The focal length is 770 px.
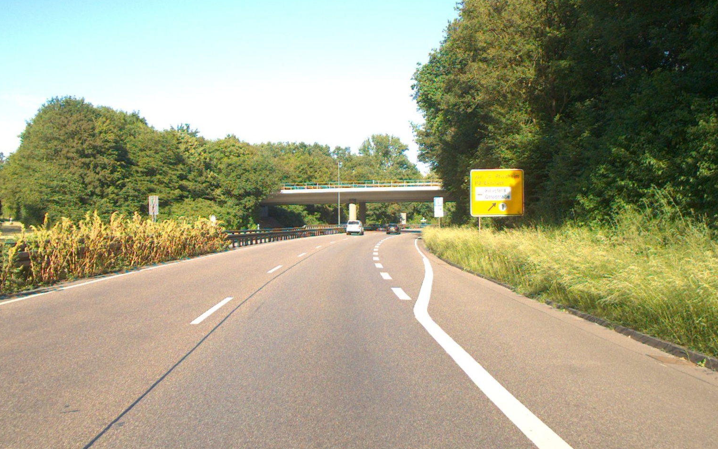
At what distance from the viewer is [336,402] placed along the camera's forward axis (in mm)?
6263

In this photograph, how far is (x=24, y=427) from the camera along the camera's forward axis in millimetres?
5196

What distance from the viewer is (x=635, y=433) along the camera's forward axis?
220 inches

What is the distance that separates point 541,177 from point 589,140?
7.88m

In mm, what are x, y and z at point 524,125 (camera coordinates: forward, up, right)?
(42619, 5221, 9220)

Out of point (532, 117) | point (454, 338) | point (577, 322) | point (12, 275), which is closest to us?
point (454, 338)

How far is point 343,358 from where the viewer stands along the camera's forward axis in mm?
8322

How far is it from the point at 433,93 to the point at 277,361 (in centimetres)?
5228

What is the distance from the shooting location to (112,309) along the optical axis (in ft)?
38.6

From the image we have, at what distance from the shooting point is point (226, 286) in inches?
624

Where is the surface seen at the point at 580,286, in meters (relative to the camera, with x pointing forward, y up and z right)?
(14.40, -1.11, 4.17)

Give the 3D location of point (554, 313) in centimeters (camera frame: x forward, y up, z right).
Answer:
(1308, -145, 334)

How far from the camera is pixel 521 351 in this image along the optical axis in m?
9.14

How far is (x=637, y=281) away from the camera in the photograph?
454 inches

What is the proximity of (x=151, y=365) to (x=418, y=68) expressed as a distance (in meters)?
54.2

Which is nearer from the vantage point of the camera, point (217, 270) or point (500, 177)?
point (217, 270)

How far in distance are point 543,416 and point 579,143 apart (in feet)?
87.4

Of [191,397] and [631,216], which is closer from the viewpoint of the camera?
[191,397]

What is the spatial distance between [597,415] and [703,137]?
49.8ft

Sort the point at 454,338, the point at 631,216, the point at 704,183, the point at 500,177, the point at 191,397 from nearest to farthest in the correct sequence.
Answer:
the point at 191,397, the point at 454,338, the point at 704,183, the point at 631,216, the point at 500,177

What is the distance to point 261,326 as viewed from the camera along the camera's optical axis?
35.1 feet

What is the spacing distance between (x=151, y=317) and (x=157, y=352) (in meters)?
2.90
